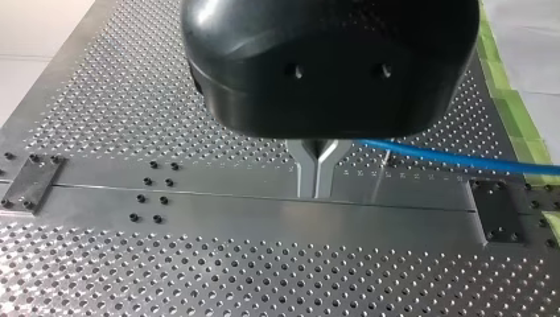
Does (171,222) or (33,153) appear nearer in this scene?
(171,222)

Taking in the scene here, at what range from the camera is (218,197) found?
0.543 m

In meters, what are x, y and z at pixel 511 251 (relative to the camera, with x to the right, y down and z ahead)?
(0.281, 0.100, 0.499)

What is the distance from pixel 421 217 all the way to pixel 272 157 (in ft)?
0.731

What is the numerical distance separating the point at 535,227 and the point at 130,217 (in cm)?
52.2

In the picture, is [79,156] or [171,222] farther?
[79,156]

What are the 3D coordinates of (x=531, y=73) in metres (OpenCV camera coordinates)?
(0.455, -0.180, 0.741)

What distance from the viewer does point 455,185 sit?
0.564 m

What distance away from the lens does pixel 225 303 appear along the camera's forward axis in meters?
0.449

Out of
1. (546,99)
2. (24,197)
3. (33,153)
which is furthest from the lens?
(546,99)

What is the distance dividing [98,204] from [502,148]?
1.924ft

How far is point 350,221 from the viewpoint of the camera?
0.523 m

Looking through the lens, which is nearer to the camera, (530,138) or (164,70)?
(530,138)

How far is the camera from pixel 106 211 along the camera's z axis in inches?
20.67

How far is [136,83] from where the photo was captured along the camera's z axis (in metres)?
0.697

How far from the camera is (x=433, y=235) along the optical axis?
51.1 centimetres

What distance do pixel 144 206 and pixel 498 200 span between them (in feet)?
1.554

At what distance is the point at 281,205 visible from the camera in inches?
21.12

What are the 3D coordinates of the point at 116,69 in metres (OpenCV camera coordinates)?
(-0.300, -0.182, 0.721)

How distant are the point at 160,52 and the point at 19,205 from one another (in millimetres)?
373

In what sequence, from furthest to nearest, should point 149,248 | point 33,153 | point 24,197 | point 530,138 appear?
point 530,138, point 33,153, point 24,197, point 149,248

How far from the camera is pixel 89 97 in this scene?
67.2 centimetres

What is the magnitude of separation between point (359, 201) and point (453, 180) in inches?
5.61
